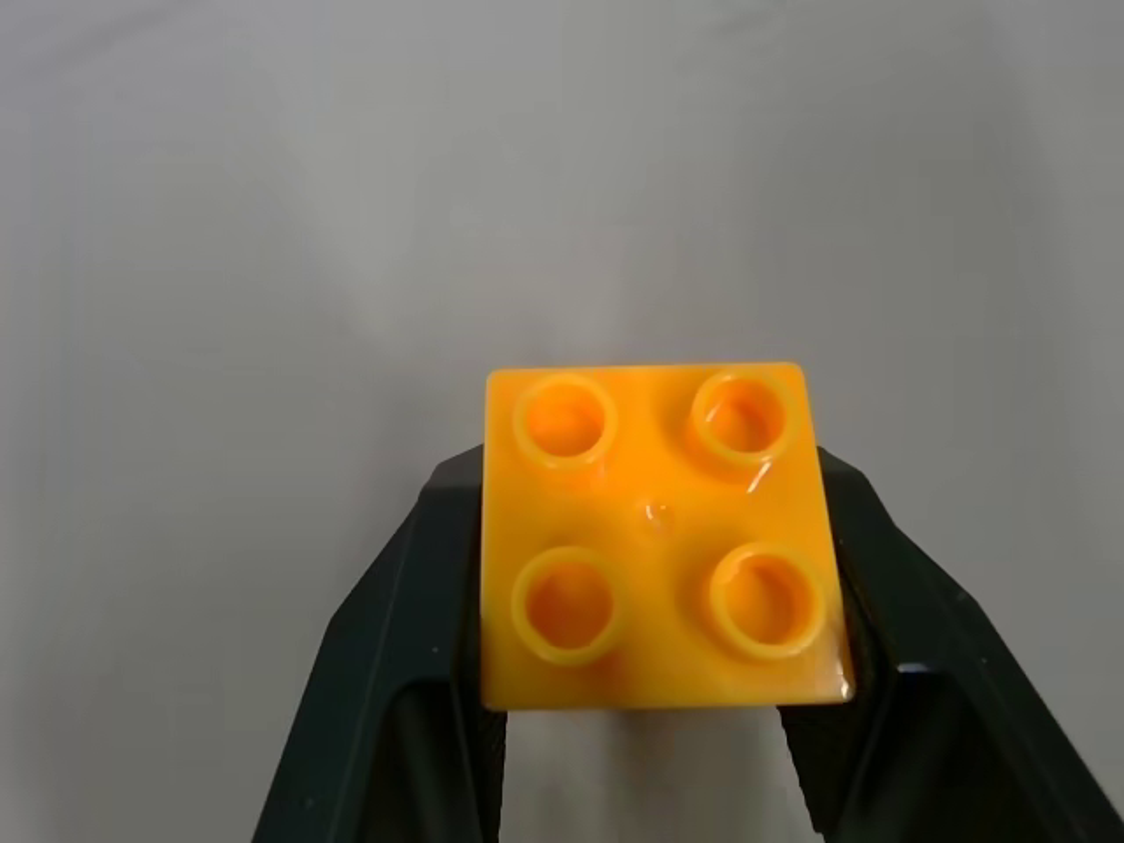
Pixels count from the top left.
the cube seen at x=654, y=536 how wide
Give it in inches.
Somewhere near 1.3 inches.

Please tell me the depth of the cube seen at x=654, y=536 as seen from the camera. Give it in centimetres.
Depth: 6.7 centimetres.

